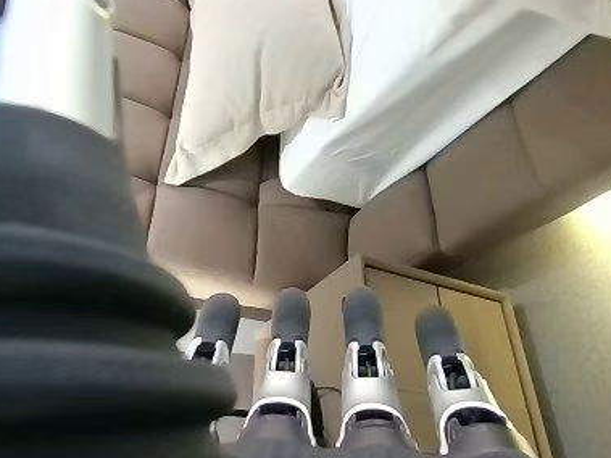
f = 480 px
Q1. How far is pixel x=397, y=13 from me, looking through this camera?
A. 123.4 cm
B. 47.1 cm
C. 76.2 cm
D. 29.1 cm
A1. C

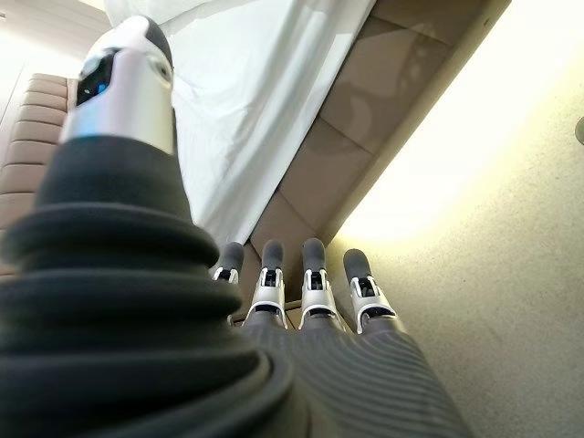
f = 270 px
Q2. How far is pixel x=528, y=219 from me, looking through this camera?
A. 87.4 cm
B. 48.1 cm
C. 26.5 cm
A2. B

